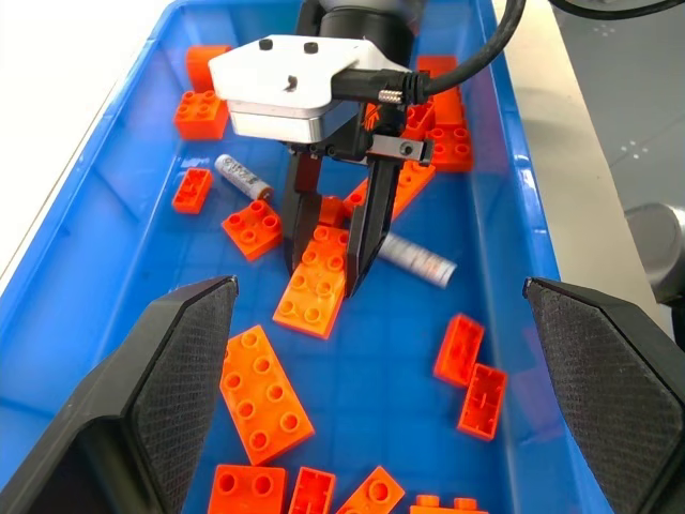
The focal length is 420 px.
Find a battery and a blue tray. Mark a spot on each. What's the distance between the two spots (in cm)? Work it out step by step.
Battery: at (400, 252), depth ~ 22.9 cm
Blue tray: at (112, 246), depth ~ 22.8 cm
Difference in the image plane ~ 15.6 cm
Depth difference = 22.9 - 22.8 = 0.1 cm
Distance = sqrt(difference in the image plane**2 + depth difference**2) = sqrt(15.6**2 + 0.1**2) = 15.6 cm
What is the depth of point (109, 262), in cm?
22.4
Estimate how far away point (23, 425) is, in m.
0.17
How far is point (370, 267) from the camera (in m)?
0.23
